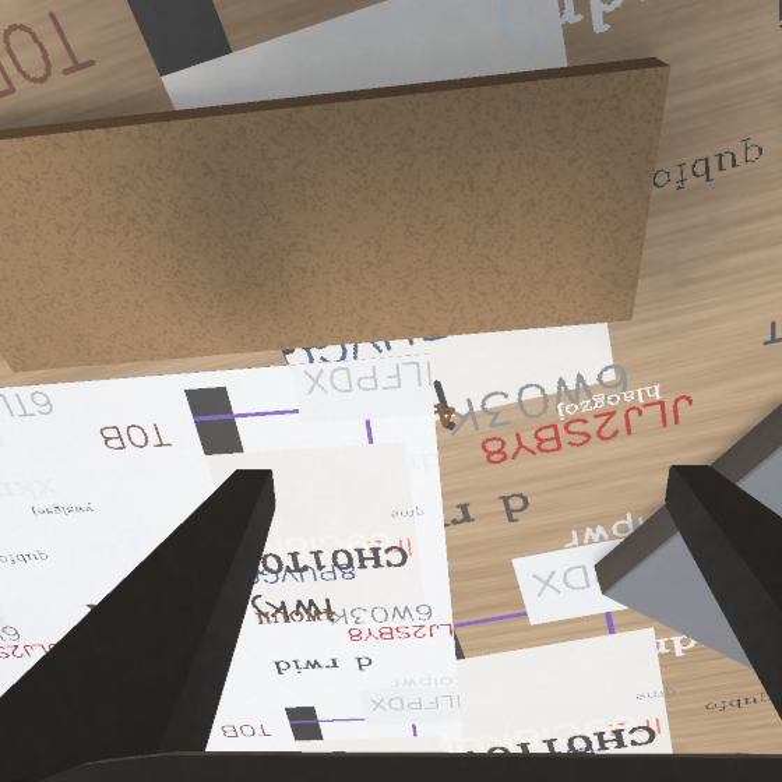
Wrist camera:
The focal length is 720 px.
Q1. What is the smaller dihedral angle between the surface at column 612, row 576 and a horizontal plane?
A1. approximately 89 deg

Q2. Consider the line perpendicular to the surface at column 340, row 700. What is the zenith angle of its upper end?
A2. approximately 0 deg

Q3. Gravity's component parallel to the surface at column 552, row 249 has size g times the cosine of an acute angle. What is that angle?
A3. approximately 80 deg

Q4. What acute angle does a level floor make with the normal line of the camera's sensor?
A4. approximately 56 deg

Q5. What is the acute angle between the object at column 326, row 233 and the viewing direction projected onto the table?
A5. approximately 82 deg

